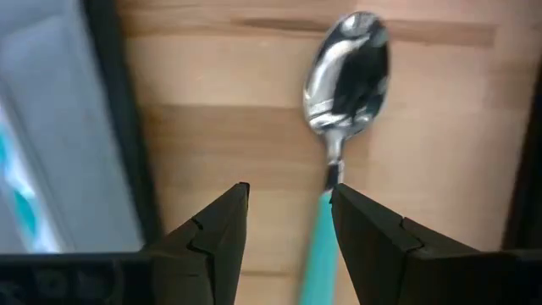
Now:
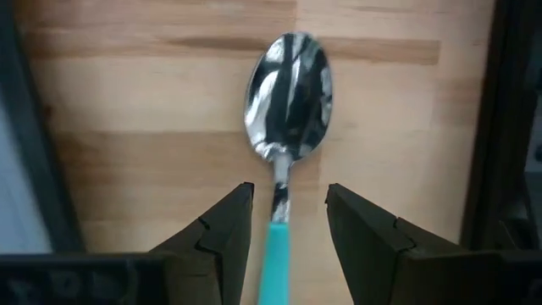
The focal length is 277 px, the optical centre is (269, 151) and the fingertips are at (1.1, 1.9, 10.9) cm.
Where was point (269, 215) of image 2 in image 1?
[322, 188]
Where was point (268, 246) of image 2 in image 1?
[318, 221]
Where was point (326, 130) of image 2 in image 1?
[378, 110]
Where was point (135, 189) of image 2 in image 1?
[204, 158]
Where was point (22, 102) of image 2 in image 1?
[115, 75]
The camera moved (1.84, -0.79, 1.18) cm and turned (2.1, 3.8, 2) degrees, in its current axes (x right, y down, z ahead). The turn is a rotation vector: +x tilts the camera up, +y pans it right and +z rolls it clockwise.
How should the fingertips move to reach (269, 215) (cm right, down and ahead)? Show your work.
In image 1: (322, 188)
Lens distortion: small
With the camera's turn undone = (322, 188) rotated by (-2.1, -3.8, -2) degrees = (305, 196)
Disparity in x = 305 - 269 = 36 px
Pixels from centre = 305 - 269 = 36 px
Depth = (focal length · move right - pixels from centre · move ahead) / disparity = (277 · 1.84 - 36 · 1.18) / 36 = (509.68 - 42.48) / 36 = 467.2 / 36 = 13.0 cm
Right of the camera = (x - centre x) · depth / focal length = (269 - 269) · 13.0 / 277 = 0.0 cm
Down from the camera = (y - centre y) · depth / focal length = (215 - 151) · 13.0 / 277 = 3.0 cm
From the fingertips = (right, down, depth) - fingertips = (0.0, 3.0, 13.0) - (1.1, 1.9, 10.9) = (-1.1, 1.1, 2.1) cm
Between the fingers? no
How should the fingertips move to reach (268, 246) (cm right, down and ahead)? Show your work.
In image 1: (318, 221)
Lens distortion: small
With the camera's turn undone = (318, 221) rotated by (-2.1, -3.8, -2) degrees = (302, 230)
Disparity in x = 302 - 268 = 34 px
Pixels from centre = 302 - 269 = 33 px
Depth = (focal length · move right - pixels from centre · move ahead) / disparity = (277 · 1.84 - 33 · 1.18) / 34 = (509.68 - 38.94) / 34 = 470.74 / 34 = 13.8 cm
Right of the camera = (x - centre x) · depth / focal length = (268 - 269) · 13.8 / 277 = 0.0 cm
Down from the camera = (y - centre y) · depth / focal length = (246 - 151) · 13.8 / 277 = 4.7 cm
From the fingertips = (right, down, depth) - fingertips = (0.0, 4.7, 13.8) - (1.1, 1.9, 10.9) = (-1.1, 2.8, 2.9) cm
Between the fingers? no
